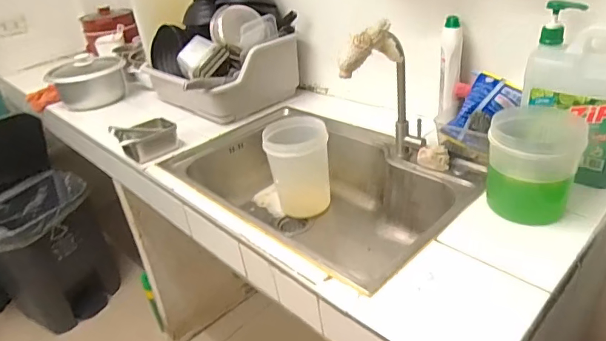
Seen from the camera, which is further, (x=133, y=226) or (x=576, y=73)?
(x=133, y=226)

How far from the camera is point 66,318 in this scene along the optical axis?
176.3cm

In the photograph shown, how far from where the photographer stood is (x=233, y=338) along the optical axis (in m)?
1.609

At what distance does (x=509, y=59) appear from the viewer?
0.925 meters

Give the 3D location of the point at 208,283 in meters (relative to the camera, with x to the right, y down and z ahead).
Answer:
(-0.347, 0.417, 1.639)

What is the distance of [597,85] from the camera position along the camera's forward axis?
2.345 feet

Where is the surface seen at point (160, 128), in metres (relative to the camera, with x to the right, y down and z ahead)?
(-0.356, -0.106, 1.116)

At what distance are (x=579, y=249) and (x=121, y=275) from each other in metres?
1.715

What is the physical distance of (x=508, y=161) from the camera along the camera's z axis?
27.80 inches

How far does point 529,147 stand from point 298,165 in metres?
0.546

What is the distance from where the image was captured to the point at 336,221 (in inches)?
44.21

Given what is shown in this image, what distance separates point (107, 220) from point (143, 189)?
715 mm

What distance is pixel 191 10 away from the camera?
1350 mm

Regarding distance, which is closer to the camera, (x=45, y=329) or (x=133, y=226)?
(x=133, y=226)

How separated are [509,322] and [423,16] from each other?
672 millimetres

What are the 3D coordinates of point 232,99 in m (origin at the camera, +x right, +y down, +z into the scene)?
(-0.188, -0.189, 1.182)

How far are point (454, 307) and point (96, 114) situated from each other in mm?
1251

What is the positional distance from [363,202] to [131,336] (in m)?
1.166

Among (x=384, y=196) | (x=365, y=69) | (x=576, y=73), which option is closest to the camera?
(x=576, y=73)

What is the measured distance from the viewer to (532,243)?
0.708m

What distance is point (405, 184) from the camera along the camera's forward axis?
97.4 cm

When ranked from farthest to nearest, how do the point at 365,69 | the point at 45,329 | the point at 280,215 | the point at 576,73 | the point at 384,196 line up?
the point at 45,329, the point at 365,69, the point at 280,215, the point at 384,196, the point at 576,73

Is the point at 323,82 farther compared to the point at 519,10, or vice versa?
the point at 323,82
